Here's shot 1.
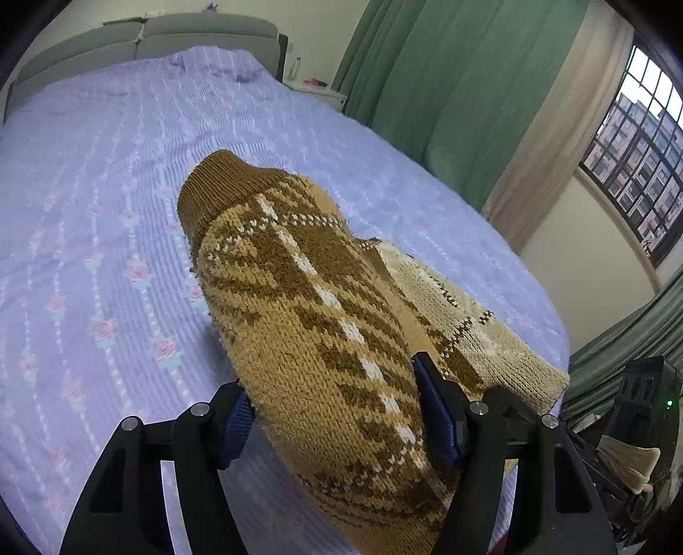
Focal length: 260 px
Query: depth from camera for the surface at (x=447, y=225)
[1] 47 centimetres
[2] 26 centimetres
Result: [1]
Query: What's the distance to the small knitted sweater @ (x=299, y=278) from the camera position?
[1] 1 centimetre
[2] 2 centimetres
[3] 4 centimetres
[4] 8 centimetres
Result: [4]
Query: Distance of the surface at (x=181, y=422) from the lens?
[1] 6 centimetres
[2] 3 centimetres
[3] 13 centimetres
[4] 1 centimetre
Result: [1]
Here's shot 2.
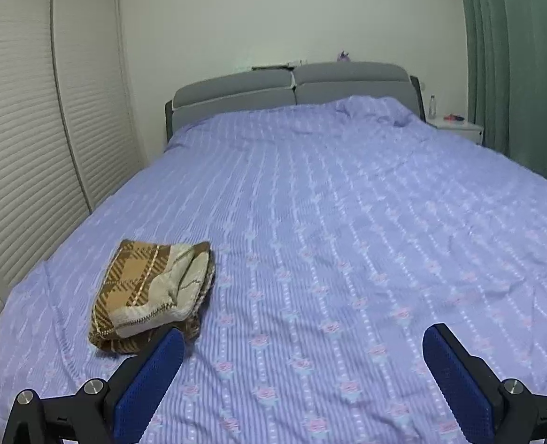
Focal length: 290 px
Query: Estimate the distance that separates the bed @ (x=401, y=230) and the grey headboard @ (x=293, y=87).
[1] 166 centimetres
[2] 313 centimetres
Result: [1]
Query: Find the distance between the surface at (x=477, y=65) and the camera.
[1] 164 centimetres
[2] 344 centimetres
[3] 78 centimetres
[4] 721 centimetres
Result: [1]
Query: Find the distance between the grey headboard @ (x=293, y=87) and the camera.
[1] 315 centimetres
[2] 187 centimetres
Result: [2]
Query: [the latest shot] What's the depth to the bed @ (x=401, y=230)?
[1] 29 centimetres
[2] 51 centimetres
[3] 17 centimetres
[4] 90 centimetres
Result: [2]
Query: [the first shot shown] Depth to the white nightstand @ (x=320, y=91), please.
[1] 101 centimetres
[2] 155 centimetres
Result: [2]
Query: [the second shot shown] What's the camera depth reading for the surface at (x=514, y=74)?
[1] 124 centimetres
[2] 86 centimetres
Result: [1]
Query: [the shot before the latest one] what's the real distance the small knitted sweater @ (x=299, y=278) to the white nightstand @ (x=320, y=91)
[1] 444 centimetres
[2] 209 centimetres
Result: [2]
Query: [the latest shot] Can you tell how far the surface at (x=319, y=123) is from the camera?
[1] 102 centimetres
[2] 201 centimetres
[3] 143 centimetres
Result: [3]
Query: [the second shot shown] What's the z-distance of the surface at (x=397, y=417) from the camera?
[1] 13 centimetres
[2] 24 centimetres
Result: [2]
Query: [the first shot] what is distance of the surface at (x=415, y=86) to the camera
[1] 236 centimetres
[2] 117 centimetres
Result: [2]
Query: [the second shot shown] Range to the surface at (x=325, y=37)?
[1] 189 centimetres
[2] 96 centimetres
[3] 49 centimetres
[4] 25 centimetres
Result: [1]
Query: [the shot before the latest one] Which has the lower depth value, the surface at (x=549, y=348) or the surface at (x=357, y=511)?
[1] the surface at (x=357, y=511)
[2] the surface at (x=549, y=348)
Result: [1]
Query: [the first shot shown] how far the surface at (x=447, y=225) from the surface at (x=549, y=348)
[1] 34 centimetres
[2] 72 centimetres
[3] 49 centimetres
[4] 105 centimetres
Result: [1]
